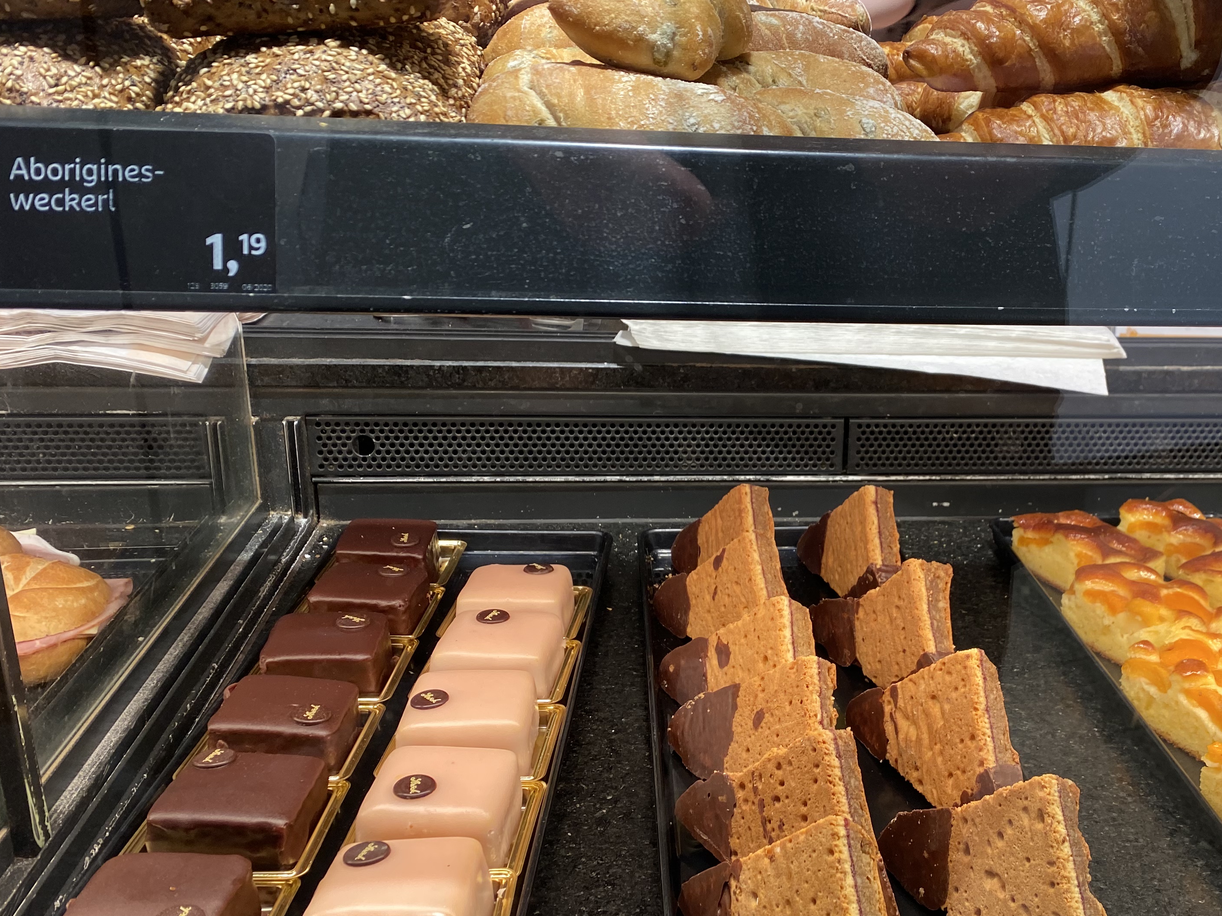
Looking through the camera, the perforated metal vent at <568, 449> is about 924 mm away.
Looking through the camera, the crusty white bread roll at <616, 102> is about 509 mm away.
Looking through the camera, the spot at <93, 584> is about 783 mm away.
Looking through the camera, the spot at <89, 71> is about 506 mm away.
